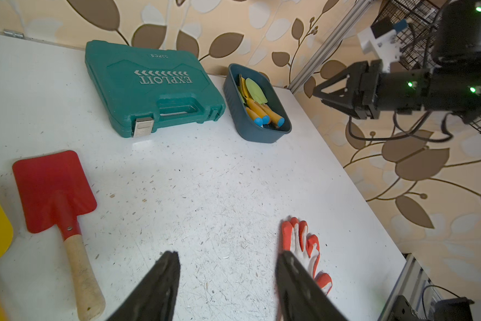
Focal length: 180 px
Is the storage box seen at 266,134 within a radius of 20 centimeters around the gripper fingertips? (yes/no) no
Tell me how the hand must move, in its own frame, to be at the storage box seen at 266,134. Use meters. right by 0.100 meters; down by 0.080 meters; forward by 0.388 meters
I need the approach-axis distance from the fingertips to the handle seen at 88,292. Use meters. roughly 0.045 meters
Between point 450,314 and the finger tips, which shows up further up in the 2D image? the finger tips
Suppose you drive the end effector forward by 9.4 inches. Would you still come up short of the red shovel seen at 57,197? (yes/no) no
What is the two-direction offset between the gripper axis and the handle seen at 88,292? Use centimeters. left by 14.3 centimeters; down by 11.2 centimeters
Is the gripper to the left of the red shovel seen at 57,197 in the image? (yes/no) no
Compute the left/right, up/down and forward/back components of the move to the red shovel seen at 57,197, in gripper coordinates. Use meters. left by 0.224 meters; down by 0.065 meters; forward by 0.129 meters
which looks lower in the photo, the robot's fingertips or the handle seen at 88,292 the handle seen at 88,292
